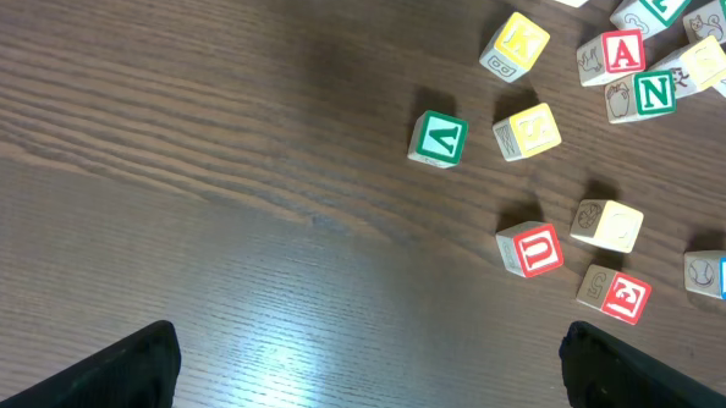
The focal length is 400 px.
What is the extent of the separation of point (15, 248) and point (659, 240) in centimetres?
47.6

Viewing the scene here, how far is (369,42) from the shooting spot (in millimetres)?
290

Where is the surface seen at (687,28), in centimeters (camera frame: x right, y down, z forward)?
(25.1, -13.6, 30.1)

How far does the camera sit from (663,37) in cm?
30.3

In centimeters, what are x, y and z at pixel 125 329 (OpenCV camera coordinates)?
(-16.9, 8.9, 28.1)

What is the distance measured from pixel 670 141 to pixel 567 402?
0.220 metres

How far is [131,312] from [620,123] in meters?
0.390

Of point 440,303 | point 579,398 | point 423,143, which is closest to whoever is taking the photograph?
point 579,398

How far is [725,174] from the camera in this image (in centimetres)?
30.9

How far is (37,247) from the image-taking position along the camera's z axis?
277 millimetres

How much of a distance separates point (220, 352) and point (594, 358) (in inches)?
10.44

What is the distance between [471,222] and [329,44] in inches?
6.59

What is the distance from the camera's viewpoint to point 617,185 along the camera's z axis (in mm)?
303

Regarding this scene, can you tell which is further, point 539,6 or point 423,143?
point 539,6

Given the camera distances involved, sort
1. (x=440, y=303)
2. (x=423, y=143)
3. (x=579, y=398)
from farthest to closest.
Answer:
(x=440, y=303), (x=423, y=143), (x=579, y=398)

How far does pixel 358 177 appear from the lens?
0.290m

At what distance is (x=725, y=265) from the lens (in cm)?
27.7

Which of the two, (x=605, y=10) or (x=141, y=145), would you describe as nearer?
(x=141, y=145)

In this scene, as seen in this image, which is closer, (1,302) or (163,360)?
(163,360)

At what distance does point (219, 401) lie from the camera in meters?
0.285

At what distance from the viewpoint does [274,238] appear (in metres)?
0.287

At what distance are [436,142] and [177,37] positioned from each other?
0.197 metres

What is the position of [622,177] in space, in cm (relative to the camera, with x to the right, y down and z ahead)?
(20.2, -2.0, 30.4)
